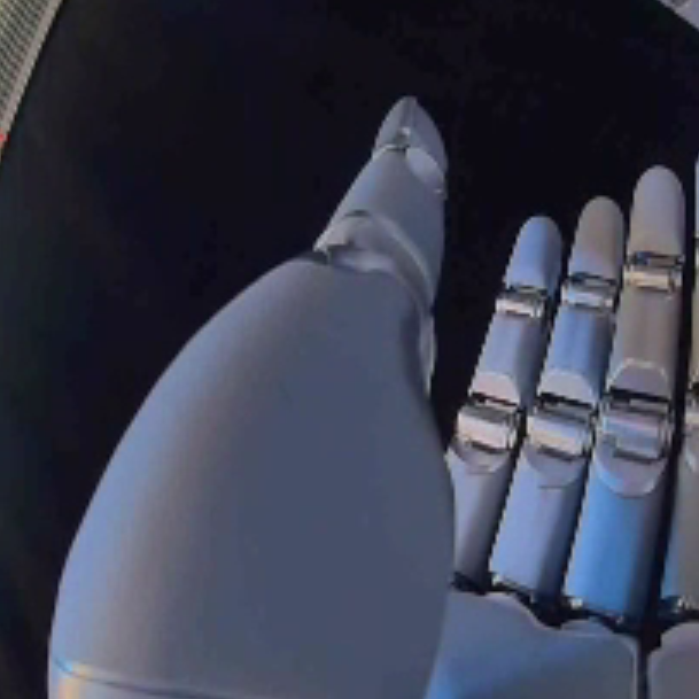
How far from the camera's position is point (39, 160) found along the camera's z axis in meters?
0.903

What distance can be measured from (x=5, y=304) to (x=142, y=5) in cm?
60.0

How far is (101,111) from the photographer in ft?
2.788

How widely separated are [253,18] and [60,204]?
0.497 m

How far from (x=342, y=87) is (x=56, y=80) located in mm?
757

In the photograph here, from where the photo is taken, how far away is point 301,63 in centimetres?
69.8

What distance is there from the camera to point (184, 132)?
2.497ft

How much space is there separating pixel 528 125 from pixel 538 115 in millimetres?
20

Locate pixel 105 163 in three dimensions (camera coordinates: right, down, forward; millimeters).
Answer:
(-481, -282, 823)

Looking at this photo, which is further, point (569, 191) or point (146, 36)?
point (146, 36)

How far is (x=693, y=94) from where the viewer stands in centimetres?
49.1

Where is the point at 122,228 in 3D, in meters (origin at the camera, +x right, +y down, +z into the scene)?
(-0.411, -0.168, 0.783)

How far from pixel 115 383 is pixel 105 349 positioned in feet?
0.189

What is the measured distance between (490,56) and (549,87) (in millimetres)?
93

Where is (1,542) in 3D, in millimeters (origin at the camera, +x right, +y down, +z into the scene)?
(-737, 330, 820)

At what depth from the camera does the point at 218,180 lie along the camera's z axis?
0.721 meters

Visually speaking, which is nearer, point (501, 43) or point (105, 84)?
point (501, 43)

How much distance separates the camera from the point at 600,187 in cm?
52.4

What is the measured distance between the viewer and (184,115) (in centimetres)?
76.8

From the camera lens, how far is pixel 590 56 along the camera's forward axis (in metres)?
0.547
